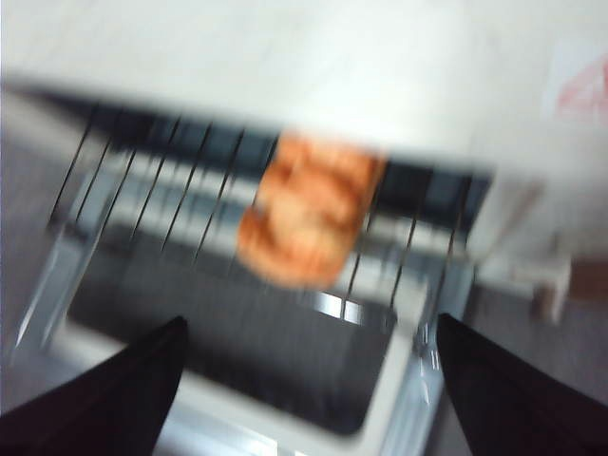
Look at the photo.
At what distance from the camera does pixel [112, 151] appear?
[a] 0.329 meters
[b] 0.625 meters
Answer: a
What's the distance from my viewpoint to pixel [174, 40]?
[a] 0.073 meters
[b] 0.130 meters
[c] 0.234 meters
Answer: b
Which has more distance from the camera: pixel [181, 80] or pixel [375, 177]?
[a] pixel [181, 80]
[b] pixel [375, 177]
Answer: b
Camera-to-pixel [295, 210] range?
[a] 0.200 meters
[b] 0.418 meters
[c] 0.872 meters
[d] 1.820 meters
Answer: a
Can you tell how far pixel [317, 332] is from the camera?
[a] 0.057 meters
[b] 0.100 meters
[c] 0.174 meters
[d] 0.302 meters
Answer: d
Distance of pixel [584, 384] from the lens?
[a] 0.614 meters
[b] 0.256 meters
[c] 0.396 meters
Answer: b
